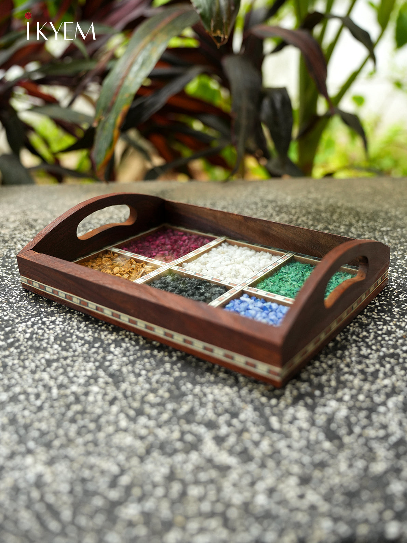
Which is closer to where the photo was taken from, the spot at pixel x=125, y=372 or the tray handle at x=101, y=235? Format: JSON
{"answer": "spot at pixel x=125, y=372"}
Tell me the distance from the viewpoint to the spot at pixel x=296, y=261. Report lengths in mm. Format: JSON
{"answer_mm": 557}
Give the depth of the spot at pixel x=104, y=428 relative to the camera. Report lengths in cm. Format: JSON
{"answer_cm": 41.9}
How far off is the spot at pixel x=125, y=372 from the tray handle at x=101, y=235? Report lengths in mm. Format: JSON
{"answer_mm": 164}
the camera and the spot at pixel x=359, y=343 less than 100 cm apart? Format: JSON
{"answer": true}
